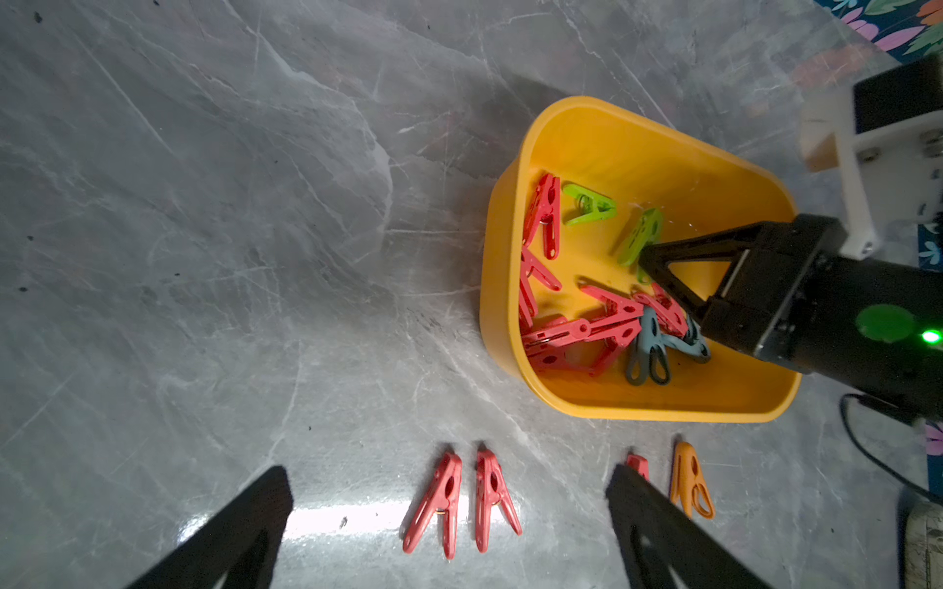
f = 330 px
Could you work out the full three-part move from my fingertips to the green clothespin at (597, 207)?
11.2 centimetres right, 2.9 centimetres up and 20.1 centimetres forward

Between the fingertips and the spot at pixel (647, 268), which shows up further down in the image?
the fingertips

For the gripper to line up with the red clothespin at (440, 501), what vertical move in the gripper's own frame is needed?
10.3 centimetres down

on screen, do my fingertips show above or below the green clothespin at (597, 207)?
below

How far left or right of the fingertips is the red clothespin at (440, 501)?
1.0 centimetres left

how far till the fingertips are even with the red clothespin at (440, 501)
6.1 centimetres

